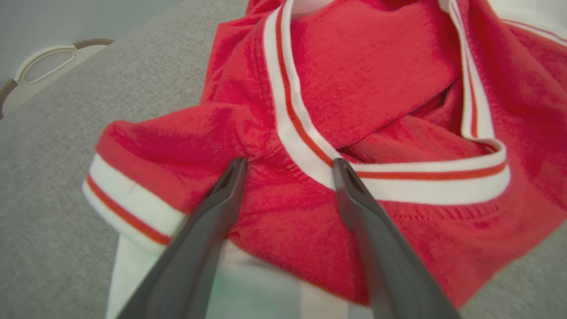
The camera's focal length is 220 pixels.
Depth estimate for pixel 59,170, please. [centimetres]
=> 10.4 centimeters
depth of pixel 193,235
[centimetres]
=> 6.4 centimeters
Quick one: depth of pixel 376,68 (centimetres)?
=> 10.9 centimeters
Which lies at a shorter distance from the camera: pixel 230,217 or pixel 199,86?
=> pixel 230,217
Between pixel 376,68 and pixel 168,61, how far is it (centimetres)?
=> 13.2 centimeters
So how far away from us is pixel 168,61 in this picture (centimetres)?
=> 14.4 centimeters
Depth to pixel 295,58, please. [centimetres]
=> 11.0 centimeters
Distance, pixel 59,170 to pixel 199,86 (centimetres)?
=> 8.5 centimeters
